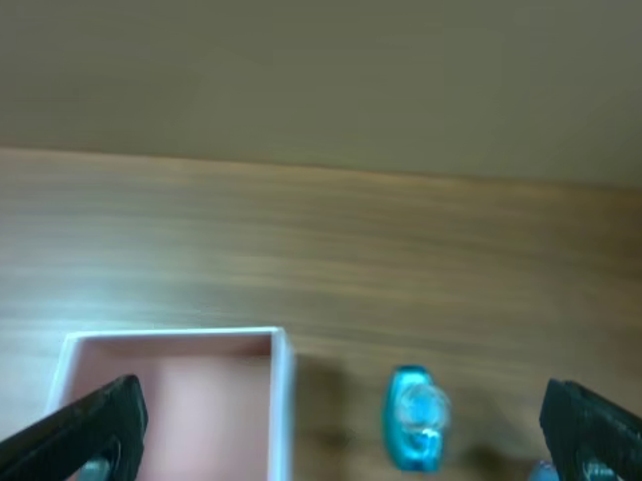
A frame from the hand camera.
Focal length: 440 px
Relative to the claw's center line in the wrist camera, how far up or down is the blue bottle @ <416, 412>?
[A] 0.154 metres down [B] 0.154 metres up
A
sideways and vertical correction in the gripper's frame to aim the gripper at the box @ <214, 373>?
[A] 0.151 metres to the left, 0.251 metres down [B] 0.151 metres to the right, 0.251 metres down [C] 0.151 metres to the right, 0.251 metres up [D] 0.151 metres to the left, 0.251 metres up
A
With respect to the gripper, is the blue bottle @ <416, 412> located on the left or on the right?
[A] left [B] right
B
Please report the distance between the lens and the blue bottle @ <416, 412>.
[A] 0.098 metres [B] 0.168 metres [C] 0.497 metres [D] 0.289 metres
D
